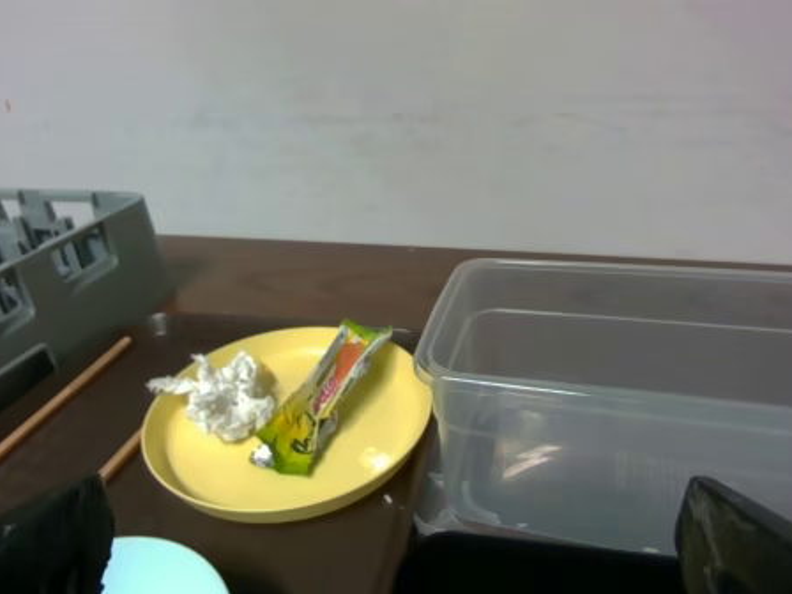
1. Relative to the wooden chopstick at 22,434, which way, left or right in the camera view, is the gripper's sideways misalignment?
Right
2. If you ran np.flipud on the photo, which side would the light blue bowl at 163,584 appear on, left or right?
Left
